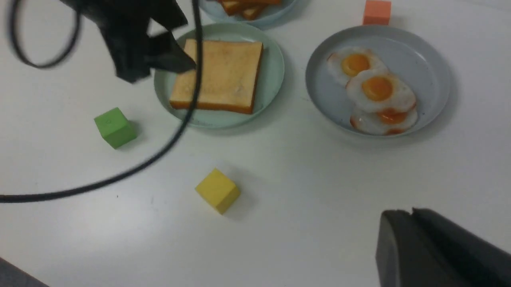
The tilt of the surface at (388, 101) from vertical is 74 deg.
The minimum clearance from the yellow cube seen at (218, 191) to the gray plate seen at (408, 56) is 16 centimeters.
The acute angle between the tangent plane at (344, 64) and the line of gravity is 82 deg.
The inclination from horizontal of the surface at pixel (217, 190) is 1 deg.
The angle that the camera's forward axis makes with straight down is 29 deg.
